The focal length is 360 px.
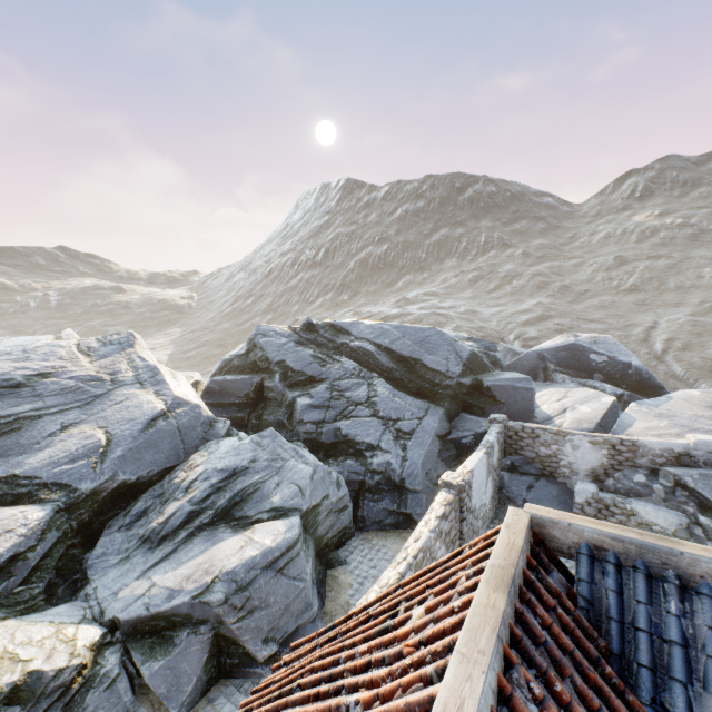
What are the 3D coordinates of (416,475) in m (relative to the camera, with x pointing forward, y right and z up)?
(12.85, 2.19, -4.32)

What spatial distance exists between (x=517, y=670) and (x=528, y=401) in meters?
16.2

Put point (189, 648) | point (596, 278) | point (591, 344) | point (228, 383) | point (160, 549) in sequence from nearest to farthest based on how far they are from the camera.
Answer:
point (189, 648) → point (160, 549) → point (228, 383) → point (591, 344) → point (596, 278)

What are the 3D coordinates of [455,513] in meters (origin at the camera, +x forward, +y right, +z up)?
(9.27, 2.59, -4.10)

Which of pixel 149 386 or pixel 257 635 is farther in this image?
pixel 149 386

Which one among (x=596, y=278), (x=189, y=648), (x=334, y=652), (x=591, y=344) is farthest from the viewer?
(x=596, y=278)

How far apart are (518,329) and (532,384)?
27474 millimetres

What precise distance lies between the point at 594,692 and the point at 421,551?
5403 mm

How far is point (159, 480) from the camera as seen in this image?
38.5ft

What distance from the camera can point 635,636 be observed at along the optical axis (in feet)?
8.76

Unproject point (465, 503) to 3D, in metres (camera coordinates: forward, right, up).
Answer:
(9.58, 2.95, -3.97)

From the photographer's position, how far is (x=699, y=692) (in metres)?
2.43

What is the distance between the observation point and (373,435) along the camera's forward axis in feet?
45.9

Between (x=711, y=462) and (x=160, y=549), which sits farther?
(x=711, y=462)

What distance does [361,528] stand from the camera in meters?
12.8

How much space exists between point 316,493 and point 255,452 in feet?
9.51

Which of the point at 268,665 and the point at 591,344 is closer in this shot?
the point at 268,665

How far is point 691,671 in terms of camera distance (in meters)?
2.49

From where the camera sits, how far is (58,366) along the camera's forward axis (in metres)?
14.2

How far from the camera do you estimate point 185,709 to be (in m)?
7.17

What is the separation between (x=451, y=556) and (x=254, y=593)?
21.4ft

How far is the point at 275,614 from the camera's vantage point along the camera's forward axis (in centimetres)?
827

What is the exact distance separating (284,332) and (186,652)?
45.9ft
